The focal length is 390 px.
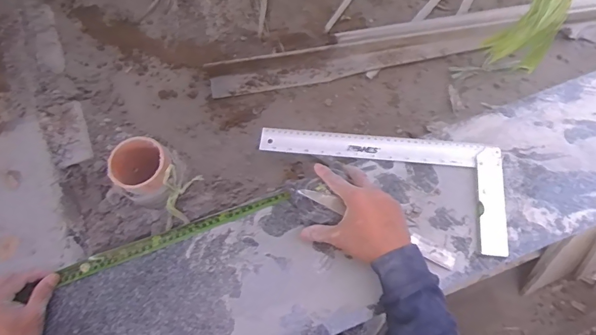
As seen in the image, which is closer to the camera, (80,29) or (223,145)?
(223,145)

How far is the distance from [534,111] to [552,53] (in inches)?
9.90

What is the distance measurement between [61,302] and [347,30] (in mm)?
667

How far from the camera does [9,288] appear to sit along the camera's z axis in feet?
1.643

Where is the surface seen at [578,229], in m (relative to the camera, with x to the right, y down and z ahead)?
(0.385, 0.086, 0.541)

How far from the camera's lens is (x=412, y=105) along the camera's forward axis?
2.485ft

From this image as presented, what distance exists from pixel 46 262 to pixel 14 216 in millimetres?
95

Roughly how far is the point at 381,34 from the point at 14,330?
2.393 feet

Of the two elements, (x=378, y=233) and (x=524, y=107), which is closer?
(x=378, y=233)

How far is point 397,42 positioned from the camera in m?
0.761

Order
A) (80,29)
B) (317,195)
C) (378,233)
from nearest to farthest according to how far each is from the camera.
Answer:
(378,233) < (317,195) < (80,29)

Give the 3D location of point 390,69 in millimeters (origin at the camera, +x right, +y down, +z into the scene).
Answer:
(186, -197, 794)

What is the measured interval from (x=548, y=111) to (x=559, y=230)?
18.9 centimetres

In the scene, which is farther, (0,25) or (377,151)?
(0,25)

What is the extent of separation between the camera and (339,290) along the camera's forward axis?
0.527 m

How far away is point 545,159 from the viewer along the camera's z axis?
58.4 cm

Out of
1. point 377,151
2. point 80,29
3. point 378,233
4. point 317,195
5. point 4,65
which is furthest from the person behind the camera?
point 80,29

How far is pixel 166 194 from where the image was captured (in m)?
0.617

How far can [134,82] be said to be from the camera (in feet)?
2.603

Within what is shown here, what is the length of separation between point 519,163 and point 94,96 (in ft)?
2.489

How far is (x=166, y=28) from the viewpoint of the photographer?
2.745ft

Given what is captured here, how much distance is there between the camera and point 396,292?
1.406 ft

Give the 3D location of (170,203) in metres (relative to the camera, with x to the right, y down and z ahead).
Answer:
(-0.202, 0.057, 0.625)
